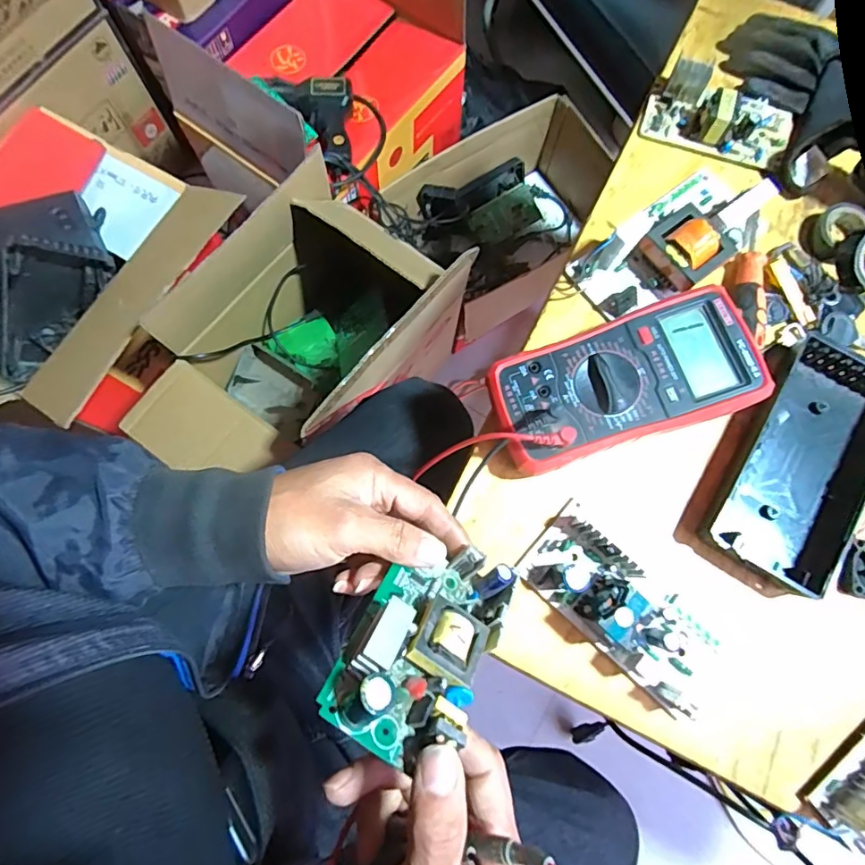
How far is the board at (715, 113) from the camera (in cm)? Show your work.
Edge pixels: (651, 93), (791, 132)
Physical size ≈ 12.7 cm
Size in pixels = √((791 − 651)² + (132 − 93)²) = 145 px
Focal length ≈ 520 px
Distance = focal length × physical size / size in pixels = 520 × 12.7 / 145 = 45.5 cm
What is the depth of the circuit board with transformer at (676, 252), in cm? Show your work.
Edge pixels: (589, 303), (766, 179)
Physical size ≈ 17.4 cm
Size in pixels = √((766 − 589)² + (303 − 179)²) = 216 px
Distance = focal length × physical size / size in pixels = 520 × 17.4 / 216 = 41.9 cm
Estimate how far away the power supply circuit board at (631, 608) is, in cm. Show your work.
Edge pixels: (541, 533), (708, 686)
Physical size ≈ 15.2 cm
Size in pixels = √((708 − 541)² + (686 − 533)²) = 226 px
Distance = focal length × physical size / size in pixels = 520 × 15.2 / 226 = 35.0 cm
